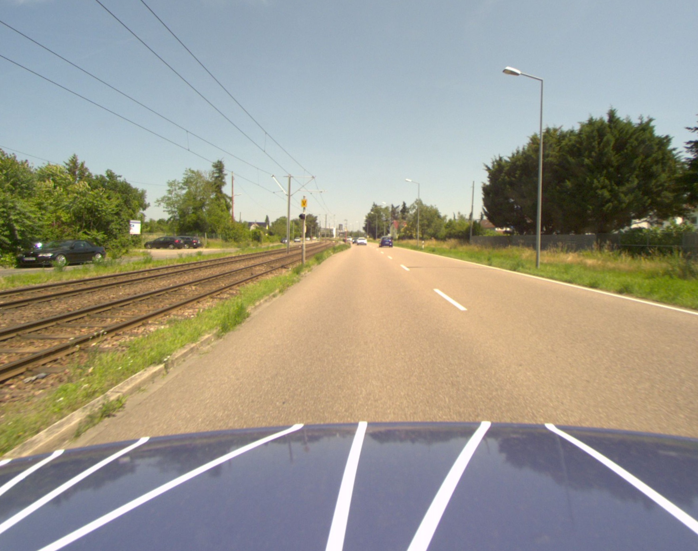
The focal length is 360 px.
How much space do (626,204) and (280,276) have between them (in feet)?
76.1

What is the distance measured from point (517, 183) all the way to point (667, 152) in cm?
1067

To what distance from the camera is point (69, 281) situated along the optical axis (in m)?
12.7

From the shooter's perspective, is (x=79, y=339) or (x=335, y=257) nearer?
(x=79, y=339)

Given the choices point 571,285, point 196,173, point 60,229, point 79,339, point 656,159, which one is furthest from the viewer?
point 196,173

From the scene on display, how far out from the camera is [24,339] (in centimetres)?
615

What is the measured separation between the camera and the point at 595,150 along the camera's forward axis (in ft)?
78.0

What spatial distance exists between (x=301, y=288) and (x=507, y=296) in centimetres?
619

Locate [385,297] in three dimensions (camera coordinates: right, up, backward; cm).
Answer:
(102, -57, -1006)

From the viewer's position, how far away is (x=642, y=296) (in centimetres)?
880

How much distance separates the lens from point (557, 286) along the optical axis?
11.7m

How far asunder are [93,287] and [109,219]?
1656 centimetres

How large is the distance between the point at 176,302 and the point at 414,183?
3814 cm

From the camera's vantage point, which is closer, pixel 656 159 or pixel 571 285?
pixel 571 285

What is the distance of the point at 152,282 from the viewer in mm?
13271

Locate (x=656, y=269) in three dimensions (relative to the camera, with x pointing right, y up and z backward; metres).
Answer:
(11.09, 0.22, -12.68)

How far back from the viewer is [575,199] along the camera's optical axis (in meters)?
24.9

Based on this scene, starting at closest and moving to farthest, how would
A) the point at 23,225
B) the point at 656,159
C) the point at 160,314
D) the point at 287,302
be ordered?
the point at 160,314 → the point at 287,302 → the point at 23,225 → the point at 656,159

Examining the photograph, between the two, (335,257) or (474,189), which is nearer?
(335,257)

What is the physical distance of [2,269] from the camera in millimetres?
17356

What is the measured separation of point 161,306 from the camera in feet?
30.5

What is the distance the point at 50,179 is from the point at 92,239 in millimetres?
4364

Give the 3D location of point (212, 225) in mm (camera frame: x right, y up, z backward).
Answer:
(-25849, 9611, -69721)
